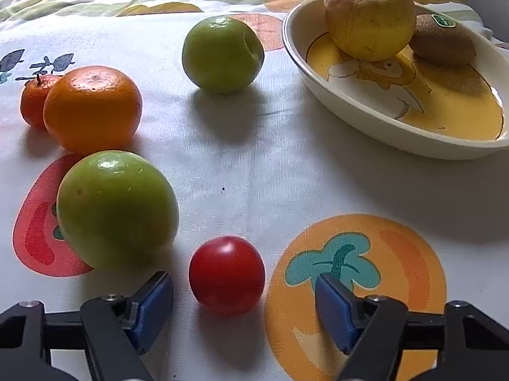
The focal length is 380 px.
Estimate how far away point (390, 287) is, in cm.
16.5
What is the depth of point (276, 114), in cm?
23.8
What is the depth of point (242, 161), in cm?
21.3
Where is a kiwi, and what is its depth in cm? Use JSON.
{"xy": [441, 42], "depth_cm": 25.3}
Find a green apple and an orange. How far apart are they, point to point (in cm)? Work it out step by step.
Green apple: at (117, 205), depth ≈ 13.9 cm
Orange: at (91, 110), depth ≈ 18.8 cm
Gap across the image ≈ 5.9 cm
Depth gap = 18.8 - 13.9 = 4.9 cm
Total distance = sqrt(gap across the image^2 + depth gap^2) = sqrt(5.9^2 + 4.9^2) = 7.7 cm
